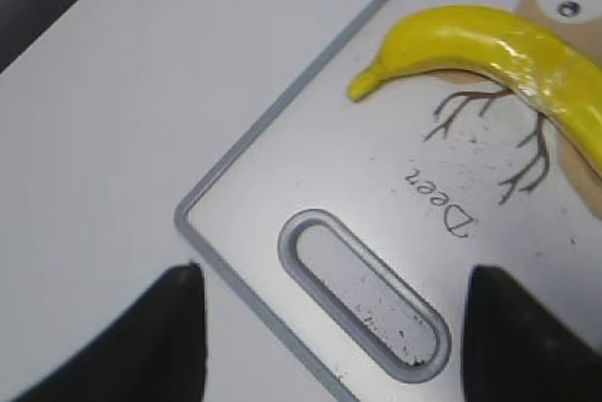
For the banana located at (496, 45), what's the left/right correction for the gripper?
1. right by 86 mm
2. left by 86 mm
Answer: 1.
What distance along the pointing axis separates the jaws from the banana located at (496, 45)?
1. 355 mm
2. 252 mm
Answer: 2.
